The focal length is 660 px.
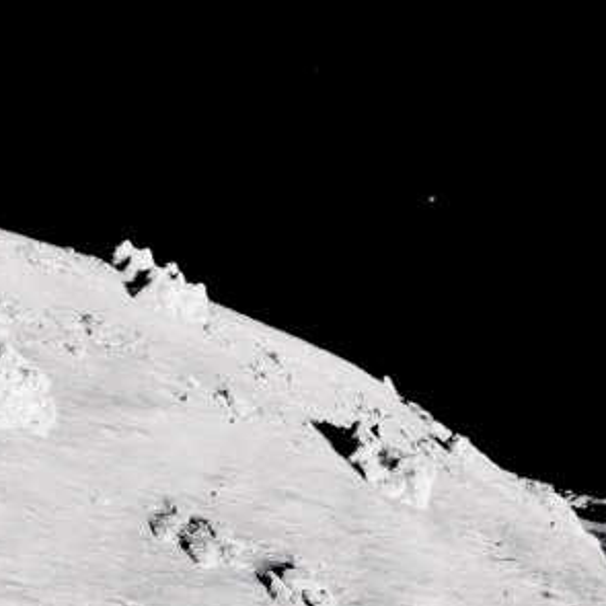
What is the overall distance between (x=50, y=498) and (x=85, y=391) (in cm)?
1017

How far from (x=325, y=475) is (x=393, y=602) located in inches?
436

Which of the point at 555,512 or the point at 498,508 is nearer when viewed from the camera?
the point at 498,508

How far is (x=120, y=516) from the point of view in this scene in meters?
21.0

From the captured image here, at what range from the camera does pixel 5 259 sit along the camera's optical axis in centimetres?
4327

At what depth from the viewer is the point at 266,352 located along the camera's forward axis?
5523 cm

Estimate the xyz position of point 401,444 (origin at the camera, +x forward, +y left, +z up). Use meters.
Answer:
(54.20, -8.11, -11.88)

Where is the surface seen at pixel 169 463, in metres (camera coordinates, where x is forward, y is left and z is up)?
(26.85, 5.49, -6.65)

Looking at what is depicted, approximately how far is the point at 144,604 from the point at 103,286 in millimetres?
34298

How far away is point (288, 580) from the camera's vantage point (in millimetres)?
21322

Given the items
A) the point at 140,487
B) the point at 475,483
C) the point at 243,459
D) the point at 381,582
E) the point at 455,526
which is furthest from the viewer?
the point at 475,483

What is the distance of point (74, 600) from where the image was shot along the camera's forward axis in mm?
15823

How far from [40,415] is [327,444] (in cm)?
2095

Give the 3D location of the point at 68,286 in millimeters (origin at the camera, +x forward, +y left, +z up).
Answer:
(44323, 15825, 968)

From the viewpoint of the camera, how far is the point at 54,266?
152 feet

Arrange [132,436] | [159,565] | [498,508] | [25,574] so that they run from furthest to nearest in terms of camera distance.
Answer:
1. [498,508]
2. [132,436]
3. [159,565]
4. [25,574]

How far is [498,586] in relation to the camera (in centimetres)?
3215

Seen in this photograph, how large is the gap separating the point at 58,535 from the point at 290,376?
33099mm

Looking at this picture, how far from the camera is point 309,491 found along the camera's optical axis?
31527 millimetres

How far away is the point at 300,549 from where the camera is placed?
25115 millimetres

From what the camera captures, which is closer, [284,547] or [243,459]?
[284,547]

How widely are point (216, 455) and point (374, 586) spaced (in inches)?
365

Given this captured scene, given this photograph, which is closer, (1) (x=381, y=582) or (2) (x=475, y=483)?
(1) (x=381, y=582)
